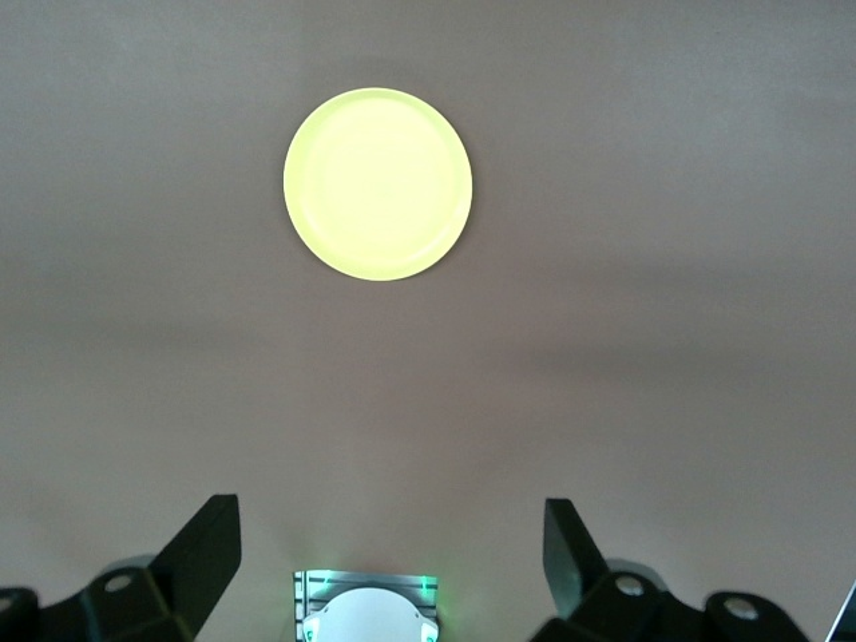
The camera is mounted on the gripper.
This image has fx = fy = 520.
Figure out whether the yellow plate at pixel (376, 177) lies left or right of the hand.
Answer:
Left.
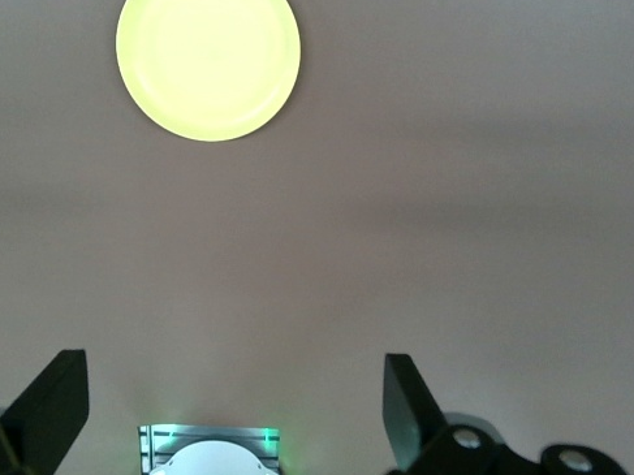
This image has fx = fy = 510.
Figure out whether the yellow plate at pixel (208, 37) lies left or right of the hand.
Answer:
Left.
